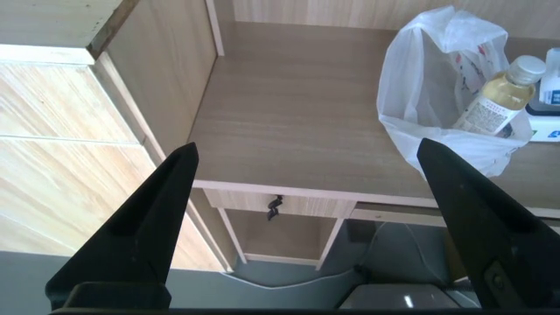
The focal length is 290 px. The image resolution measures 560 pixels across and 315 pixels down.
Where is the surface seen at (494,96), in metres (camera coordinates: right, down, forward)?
(0.309, -0.094, 0.417)

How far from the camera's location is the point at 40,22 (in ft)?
0.93

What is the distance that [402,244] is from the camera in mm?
1120

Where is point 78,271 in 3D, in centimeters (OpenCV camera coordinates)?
(-5.0, 2.7, 7.2)

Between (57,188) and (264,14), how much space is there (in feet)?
1.90

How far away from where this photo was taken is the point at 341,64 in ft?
2.13

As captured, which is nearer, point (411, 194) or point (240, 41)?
point (411, 194)

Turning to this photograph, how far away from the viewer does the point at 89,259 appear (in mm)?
74

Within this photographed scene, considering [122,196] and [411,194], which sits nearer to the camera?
[411,194]

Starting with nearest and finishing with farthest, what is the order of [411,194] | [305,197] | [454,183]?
[454,183], [411,194], [305,197]

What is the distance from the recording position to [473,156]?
0.43 metres

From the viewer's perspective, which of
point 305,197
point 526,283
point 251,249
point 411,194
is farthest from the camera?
point 251,249

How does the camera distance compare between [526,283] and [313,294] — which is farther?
[313,294]

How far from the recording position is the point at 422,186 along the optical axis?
1.566 feet

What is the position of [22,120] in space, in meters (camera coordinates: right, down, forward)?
(-0.318, -0.052, 0.359)

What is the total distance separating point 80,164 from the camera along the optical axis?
0.44 m

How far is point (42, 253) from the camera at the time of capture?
111.7 cm

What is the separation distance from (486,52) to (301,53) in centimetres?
35.5

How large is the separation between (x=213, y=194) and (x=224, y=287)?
2.067 feet

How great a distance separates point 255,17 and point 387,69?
36.4 centimetres

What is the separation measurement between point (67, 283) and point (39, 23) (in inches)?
12.83

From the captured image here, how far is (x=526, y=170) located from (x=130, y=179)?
26.29 inches

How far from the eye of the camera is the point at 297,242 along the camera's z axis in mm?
1017
